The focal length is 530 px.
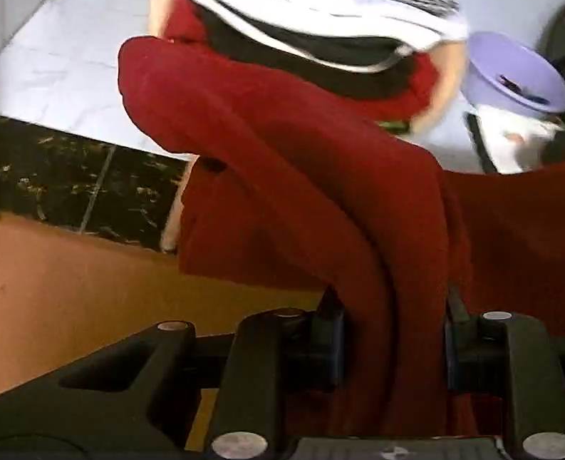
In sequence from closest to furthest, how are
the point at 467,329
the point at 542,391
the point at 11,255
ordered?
1. the point at 542,391
2. the point at 467,329
3. the point at 11,255

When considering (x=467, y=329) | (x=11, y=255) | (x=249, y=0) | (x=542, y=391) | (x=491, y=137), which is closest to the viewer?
(x=542, y=391)

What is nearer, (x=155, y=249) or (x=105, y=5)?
(x=155, y=249)

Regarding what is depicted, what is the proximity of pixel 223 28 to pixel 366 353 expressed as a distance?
28.31 inches

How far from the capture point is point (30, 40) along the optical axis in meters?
1.428

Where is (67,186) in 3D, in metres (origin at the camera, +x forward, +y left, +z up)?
(1.164, 0.505, 0.087)

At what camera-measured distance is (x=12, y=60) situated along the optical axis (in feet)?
4.454

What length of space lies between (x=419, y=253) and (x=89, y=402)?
0.073m

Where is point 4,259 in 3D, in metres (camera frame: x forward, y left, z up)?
(0.960, 0.560, -0.073)

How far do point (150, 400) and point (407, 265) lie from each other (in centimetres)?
6.1

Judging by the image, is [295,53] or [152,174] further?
[152,174]

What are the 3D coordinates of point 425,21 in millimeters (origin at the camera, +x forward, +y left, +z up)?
(776, -221, 330)

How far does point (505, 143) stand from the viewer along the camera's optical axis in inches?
33.03

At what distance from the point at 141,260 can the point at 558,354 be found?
1031mm

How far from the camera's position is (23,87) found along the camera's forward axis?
1.316 metres

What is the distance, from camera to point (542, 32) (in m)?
2.138

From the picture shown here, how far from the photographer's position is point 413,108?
82.0 centimetres

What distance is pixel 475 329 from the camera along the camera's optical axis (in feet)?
0.333

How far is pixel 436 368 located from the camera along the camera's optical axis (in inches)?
4.23

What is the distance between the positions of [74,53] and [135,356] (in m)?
1.565

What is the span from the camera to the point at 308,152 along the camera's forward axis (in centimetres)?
11.9

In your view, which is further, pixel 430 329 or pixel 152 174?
pixel 152 174

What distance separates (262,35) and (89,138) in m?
0.684
